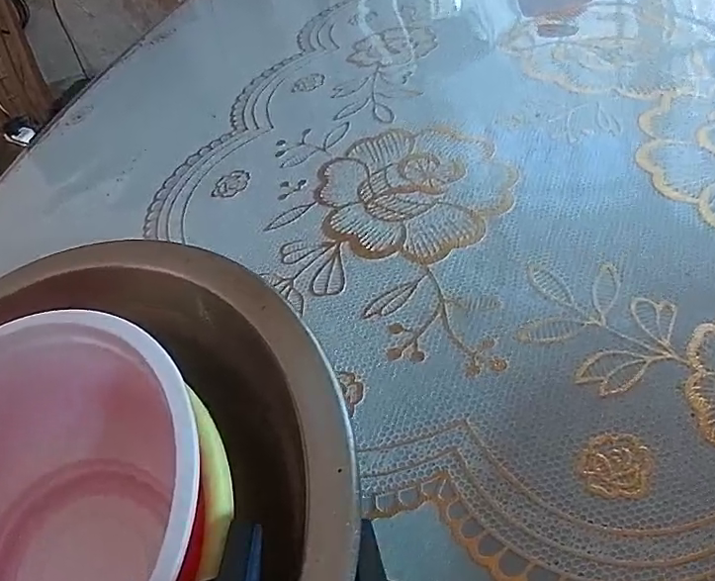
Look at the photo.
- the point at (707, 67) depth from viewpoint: 27 cm
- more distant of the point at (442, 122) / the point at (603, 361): the point at (442, 122)
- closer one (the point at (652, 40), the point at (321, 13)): the point at (652, 40)
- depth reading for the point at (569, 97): 27 cm
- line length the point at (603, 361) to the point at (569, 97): 15 cm
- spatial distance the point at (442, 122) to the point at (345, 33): 14 cm
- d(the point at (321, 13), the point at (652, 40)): 24 cm
